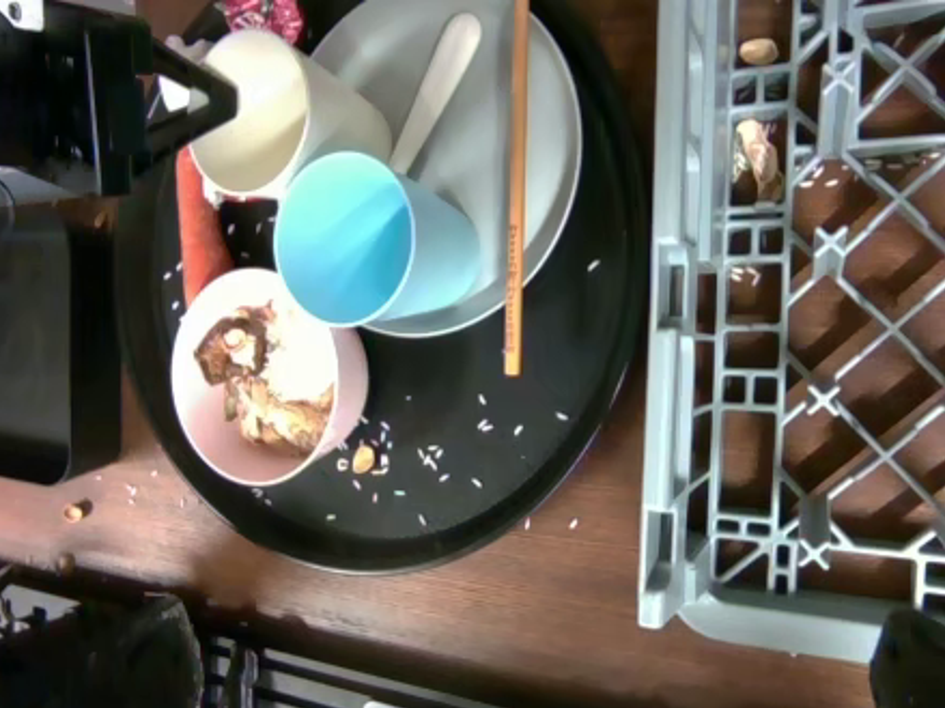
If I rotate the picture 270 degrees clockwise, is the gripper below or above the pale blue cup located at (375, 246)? above
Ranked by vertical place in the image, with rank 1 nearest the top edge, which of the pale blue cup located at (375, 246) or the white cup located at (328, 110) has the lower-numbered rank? the white cup
